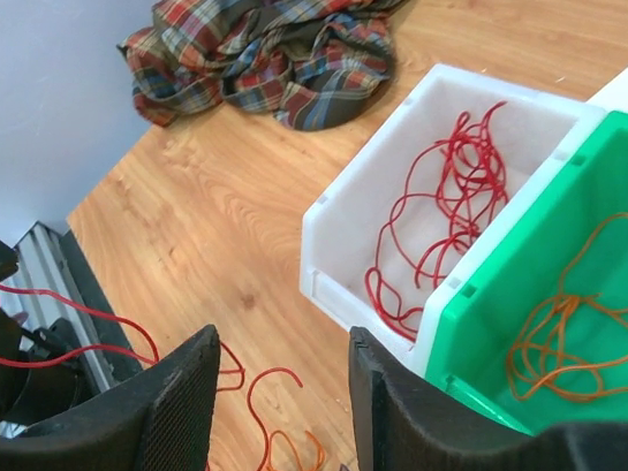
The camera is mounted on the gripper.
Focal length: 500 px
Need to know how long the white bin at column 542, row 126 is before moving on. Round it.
0.18m.
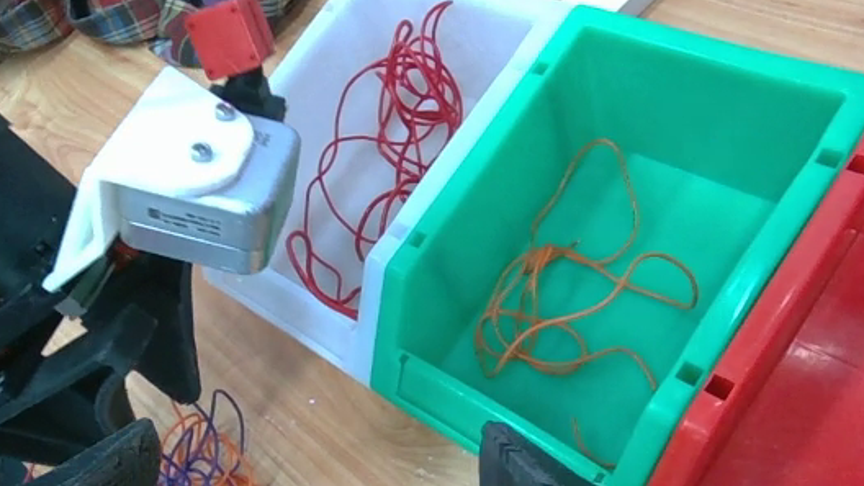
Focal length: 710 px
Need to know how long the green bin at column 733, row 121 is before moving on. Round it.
0.18m.
